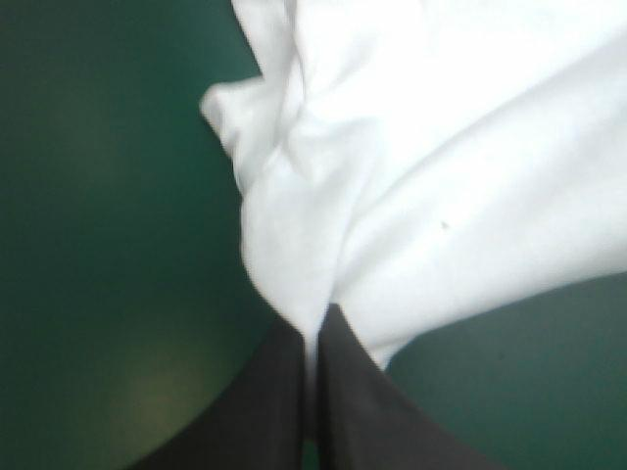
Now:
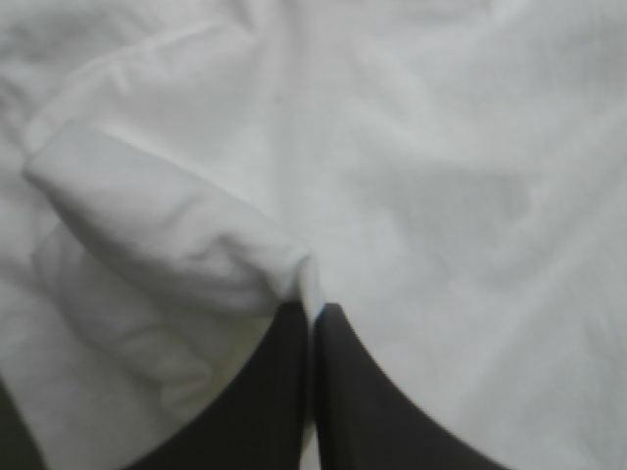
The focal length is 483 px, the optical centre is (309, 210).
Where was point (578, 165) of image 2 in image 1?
out of view
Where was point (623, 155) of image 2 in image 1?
out of view
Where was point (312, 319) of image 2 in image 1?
on the gripper
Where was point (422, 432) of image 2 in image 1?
on the gripper
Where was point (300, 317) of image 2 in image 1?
on the gripper
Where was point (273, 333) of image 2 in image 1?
on the gripper
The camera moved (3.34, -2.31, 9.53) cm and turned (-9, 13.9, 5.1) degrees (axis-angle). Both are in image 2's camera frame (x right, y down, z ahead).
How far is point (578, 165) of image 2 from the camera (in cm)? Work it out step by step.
Match in image 1: out of view, so can't triangulate
Depth by eye ≈ 18.7 cm
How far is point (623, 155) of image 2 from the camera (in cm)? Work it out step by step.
Match in image 1: out of view, so can't triangulate
Depth by eye ≈ 19.0 cm
